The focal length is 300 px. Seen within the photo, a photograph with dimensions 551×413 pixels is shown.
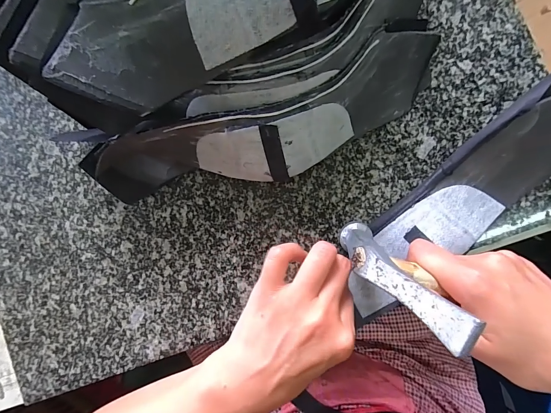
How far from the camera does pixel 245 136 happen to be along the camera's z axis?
9.16 inches

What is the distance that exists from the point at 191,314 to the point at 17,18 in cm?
26.4

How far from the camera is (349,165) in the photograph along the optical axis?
28.8 cm

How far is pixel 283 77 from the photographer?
8.51 inches

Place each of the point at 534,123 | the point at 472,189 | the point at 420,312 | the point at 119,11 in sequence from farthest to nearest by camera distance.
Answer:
the point at 472,189, the point at 534,123, the point at 119,11, the point at 420,312

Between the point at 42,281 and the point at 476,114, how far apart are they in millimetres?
470

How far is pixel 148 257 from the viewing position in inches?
12.15

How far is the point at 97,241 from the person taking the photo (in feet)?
1.03

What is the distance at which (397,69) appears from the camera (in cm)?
26.4

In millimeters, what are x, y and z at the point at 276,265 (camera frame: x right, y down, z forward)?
(1, 42, 211)

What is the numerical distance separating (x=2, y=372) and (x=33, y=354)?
67 millimetres

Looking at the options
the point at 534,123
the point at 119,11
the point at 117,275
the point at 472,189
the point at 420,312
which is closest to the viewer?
the point at 420,312

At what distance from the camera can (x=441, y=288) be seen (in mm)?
207

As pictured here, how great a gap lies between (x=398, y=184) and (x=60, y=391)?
0.41 metres

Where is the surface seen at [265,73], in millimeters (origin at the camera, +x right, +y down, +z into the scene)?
(-7, -97, 218)

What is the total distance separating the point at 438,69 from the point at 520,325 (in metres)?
0.22

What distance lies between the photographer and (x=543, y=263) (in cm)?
101.7

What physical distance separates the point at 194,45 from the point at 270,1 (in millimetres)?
58

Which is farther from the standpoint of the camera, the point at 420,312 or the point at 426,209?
the point at 426,209

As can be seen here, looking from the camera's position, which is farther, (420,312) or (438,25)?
(438,25)

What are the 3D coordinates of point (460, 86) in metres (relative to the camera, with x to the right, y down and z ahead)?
(0.172, -0.112, 0.277)

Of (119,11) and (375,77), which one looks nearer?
(119,11)

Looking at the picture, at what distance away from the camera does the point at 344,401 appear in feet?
1.16
